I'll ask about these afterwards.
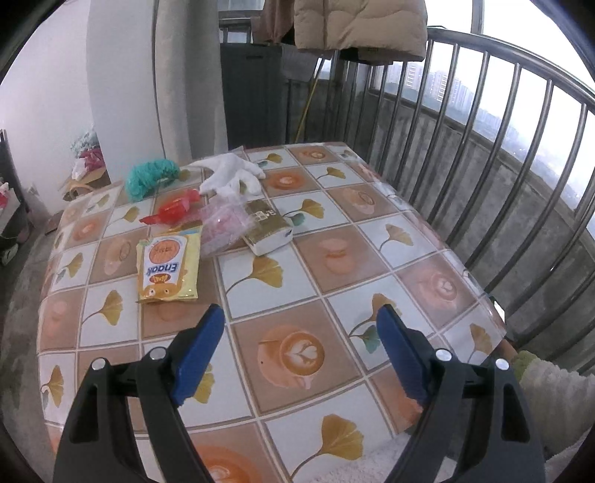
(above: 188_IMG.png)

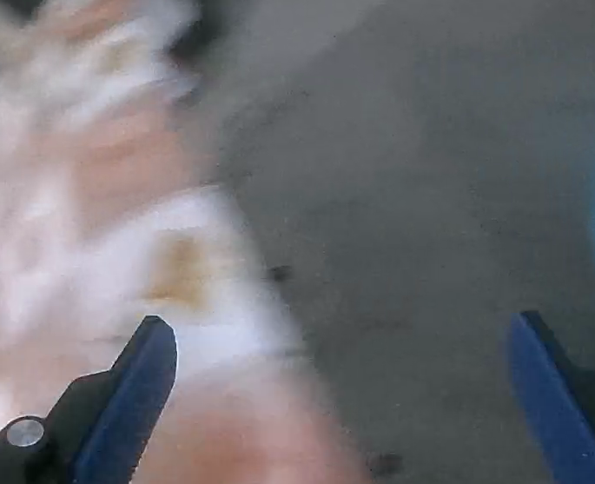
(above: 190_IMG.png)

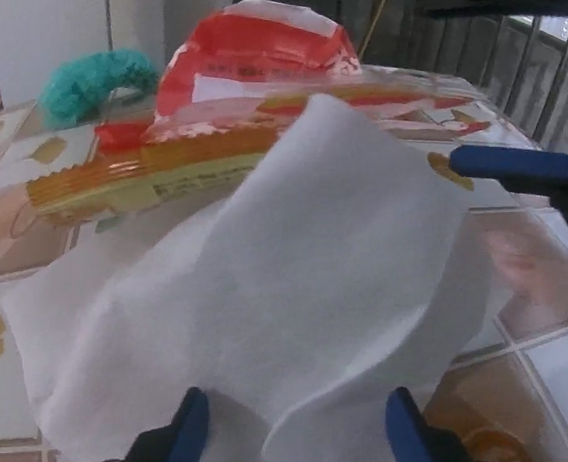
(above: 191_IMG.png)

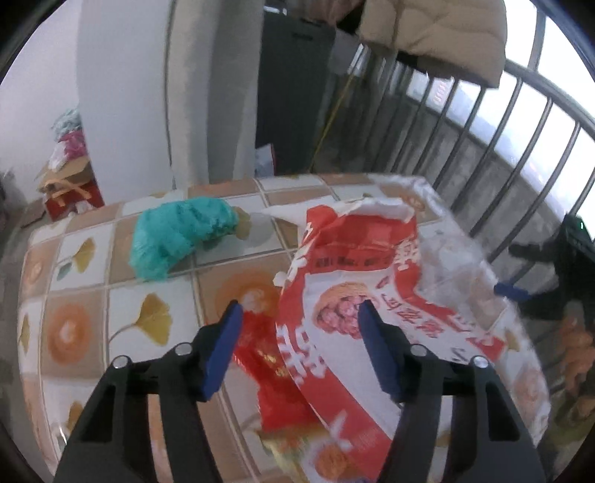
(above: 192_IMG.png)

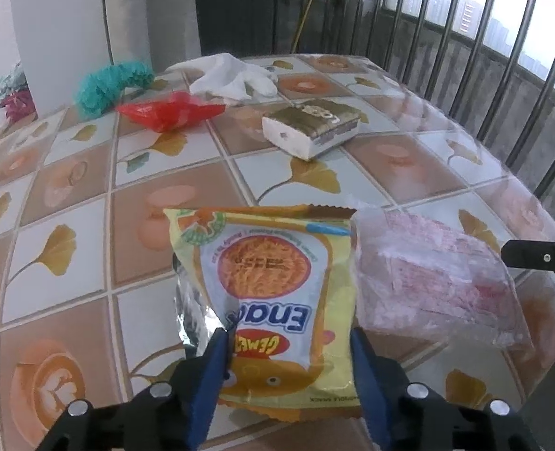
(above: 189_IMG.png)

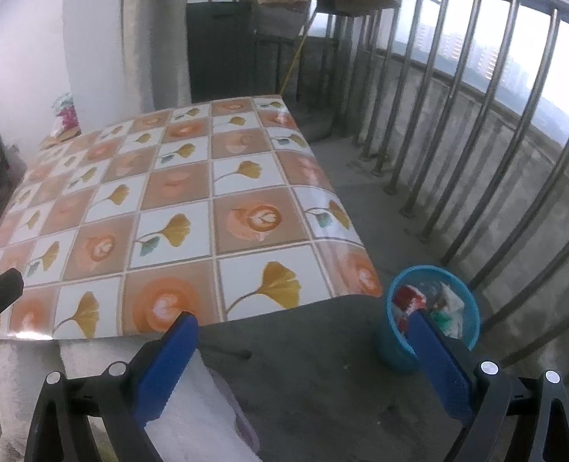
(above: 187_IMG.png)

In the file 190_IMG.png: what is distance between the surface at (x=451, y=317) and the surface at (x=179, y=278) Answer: 0.46 m
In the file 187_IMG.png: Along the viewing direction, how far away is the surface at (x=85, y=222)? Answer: 0.29 m
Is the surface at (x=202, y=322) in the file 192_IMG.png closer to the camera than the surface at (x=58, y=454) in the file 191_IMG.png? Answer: no
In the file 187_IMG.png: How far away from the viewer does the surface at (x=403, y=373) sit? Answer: 0.56 m
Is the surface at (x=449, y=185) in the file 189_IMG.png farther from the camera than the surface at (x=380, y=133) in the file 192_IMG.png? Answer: no
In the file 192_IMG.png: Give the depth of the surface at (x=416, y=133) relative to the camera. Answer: 1.00 m
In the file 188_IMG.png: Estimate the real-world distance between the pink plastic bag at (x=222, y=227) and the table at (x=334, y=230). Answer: 0.15 m
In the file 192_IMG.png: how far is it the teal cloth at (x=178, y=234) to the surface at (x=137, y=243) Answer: 0.04 m
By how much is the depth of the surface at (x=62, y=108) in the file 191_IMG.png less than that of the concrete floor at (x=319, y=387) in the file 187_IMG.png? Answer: 0.26 m
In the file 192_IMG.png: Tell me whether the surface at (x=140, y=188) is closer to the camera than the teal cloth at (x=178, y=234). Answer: no
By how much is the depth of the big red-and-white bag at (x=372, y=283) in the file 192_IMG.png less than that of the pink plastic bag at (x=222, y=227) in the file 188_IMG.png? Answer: 0.08 m
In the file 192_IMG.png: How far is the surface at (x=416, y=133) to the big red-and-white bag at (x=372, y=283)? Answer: 1.18 m
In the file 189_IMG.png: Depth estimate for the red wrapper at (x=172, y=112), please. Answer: 0.25 m
